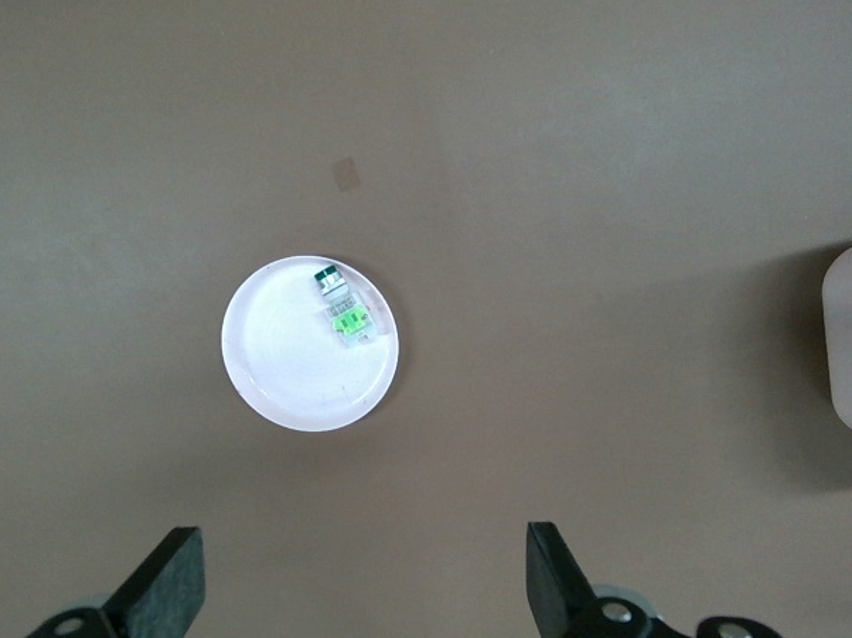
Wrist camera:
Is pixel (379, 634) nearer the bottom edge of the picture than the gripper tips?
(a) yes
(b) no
(a) yes
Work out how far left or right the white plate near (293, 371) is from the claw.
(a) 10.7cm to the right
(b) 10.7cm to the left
(b) 10.7cm to the left
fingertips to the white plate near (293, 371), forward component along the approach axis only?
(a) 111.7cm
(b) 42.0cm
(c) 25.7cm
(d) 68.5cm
(b) 42.0cm
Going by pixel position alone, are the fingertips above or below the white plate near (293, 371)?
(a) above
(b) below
(b) below
